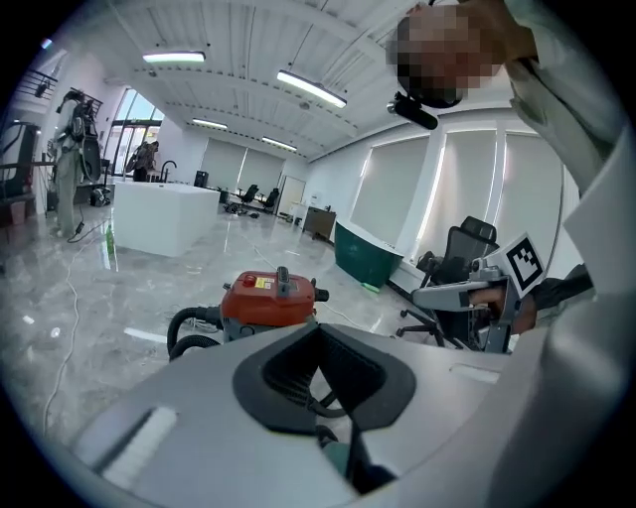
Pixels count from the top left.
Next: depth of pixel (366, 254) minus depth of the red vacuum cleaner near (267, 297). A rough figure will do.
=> 1.4 m behind.
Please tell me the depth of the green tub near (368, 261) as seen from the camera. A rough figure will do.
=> The camera is 1.8 m from the green tub near (368, 261).
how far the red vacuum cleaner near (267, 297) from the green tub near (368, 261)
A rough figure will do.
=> Somewhere around 1.6 m.
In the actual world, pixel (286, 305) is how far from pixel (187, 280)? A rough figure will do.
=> Estimated: 1.0 m.
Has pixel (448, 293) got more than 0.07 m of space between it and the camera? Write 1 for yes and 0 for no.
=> 1
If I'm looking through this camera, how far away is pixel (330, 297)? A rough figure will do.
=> Estimated at 1.3 m.
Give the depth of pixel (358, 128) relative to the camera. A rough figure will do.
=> It's 2.9 m away.
